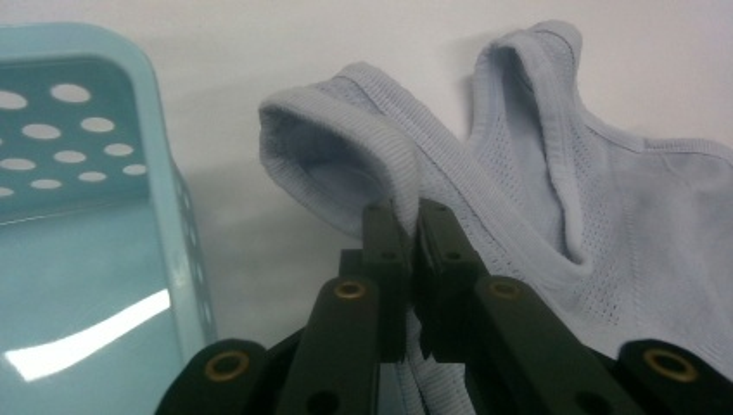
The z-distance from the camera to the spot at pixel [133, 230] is 160 millimeters.
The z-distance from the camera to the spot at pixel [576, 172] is 210 millimeters.
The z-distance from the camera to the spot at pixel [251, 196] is 179 millimeters.
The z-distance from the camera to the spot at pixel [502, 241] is 170 millimeters.
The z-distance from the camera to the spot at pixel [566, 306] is 188 millimeters.
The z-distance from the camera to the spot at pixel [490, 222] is 166 millimeters.
